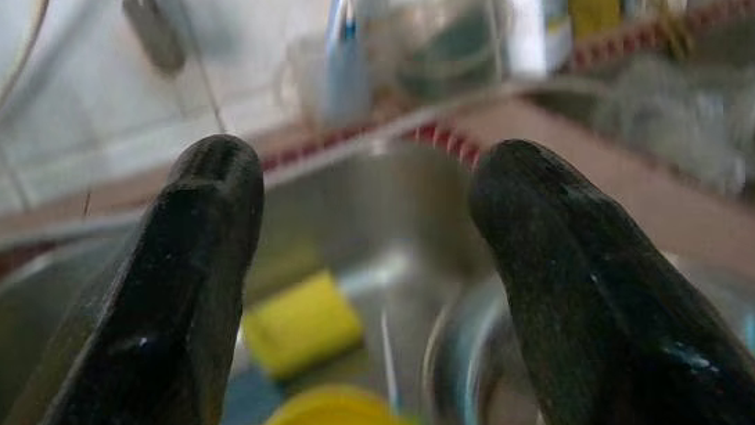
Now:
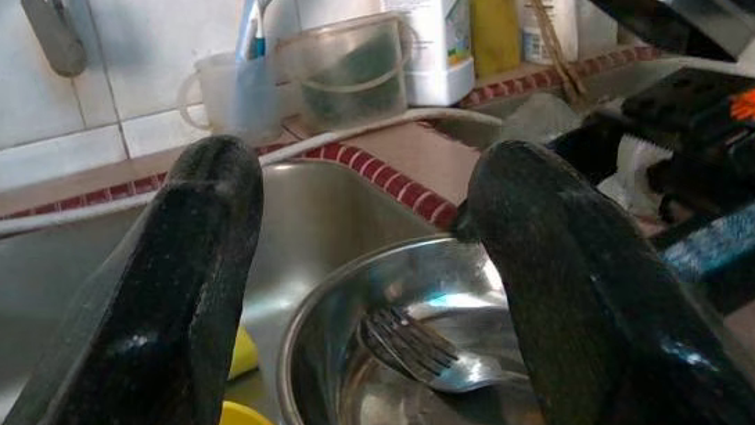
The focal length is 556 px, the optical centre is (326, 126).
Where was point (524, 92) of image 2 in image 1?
[625, 53]
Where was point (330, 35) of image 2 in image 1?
[421, 12]
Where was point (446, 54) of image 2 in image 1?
[543, 20]
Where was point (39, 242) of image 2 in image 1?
hidden
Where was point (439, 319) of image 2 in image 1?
hidden
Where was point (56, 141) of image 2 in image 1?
[160, 130]
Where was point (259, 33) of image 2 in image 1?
[349, 16]
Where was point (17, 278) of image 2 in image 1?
hidden
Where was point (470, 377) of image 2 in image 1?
hidden
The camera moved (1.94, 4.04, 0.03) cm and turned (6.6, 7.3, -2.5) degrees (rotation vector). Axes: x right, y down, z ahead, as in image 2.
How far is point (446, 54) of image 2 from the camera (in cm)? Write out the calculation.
In image 1: (543, 20)
Lens distortion: small
Corrected for the turn = (543, 20) rotated by (-6.6, -7.3, 2.5) degrees = (465, 96)
Shift in y = 96 - 54 = 42 px
Pixels from centre = 96 - 126 = -30 px
Depth = (focal length * move down - pixels from centre * move ahead) / shift = (556 * 4.04 - (-30) * 0.03) / 42 = (2246.24 - (-0.9)) / 42 = 2247.14 / 42 = 53.5 cm
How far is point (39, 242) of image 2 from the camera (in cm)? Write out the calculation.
In image 1: hidden, so can't triangulate
Estimated depth ~ 41.9 cm
